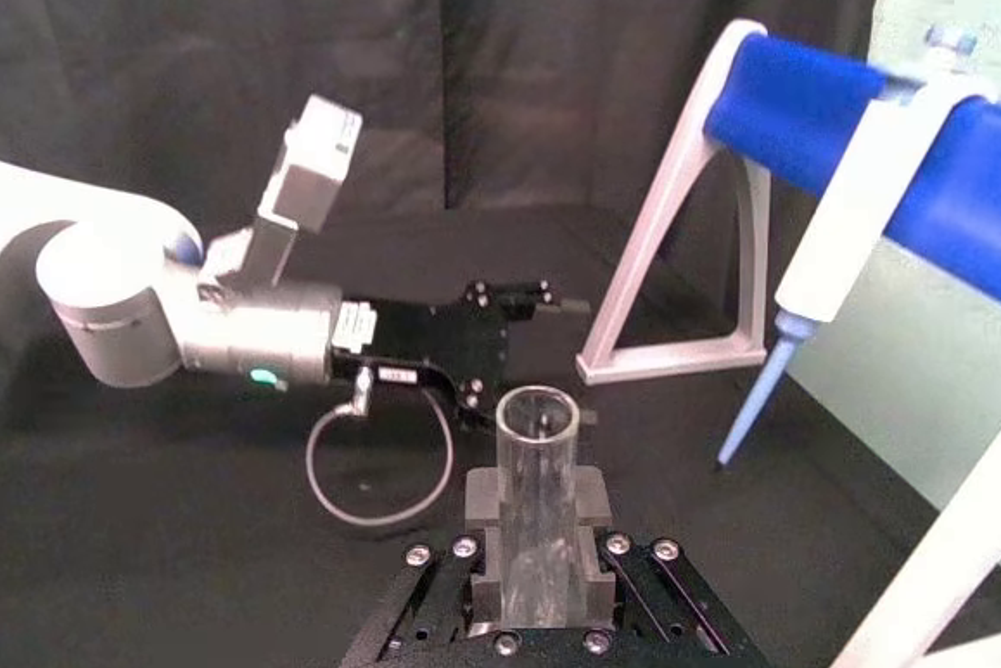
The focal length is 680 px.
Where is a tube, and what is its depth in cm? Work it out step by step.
Location: (536, 416)
Edges: (500, 507), (574, 506)
Size in the image = sqrt((574 - 500)**2 + (507 - 506)**2) = 74 px
Real size ~ 1.5 cm
Depth = focal length * real size / size in the image = 680 * 1.5 / 74 = 13.8 cm
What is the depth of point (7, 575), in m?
0.369
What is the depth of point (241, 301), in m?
0.360
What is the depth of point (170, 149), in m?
0.721
